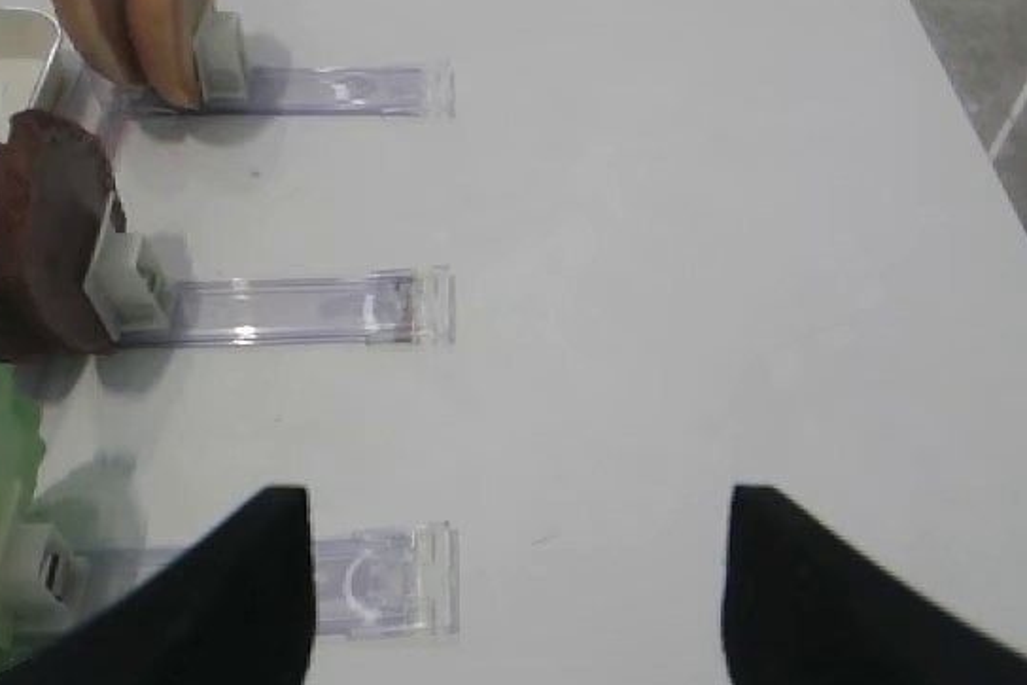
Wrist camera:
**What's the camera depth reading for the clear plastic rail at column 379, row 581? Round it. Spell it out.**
thirteen inches

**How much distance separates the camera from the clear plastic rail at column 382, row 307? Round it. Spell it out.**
sixteen inches

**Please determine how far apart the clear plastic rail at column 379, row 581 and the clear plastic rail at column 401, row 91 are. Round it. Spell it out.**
eleven inches

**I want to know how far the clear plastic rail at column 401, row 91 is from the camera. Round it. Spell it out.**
nineteen inches

